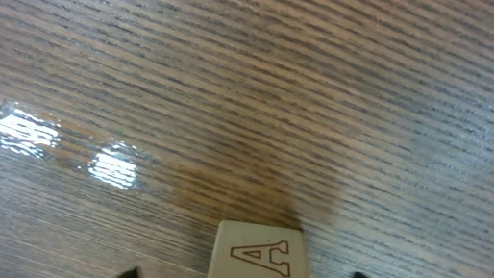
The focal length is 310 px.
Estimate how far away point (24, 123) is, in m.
0.098
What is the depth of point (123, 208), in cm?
11.0
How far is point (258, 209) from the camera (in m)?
0.106
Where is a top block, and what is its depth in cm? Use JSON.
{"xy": [259, 261], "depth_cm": 9.3}
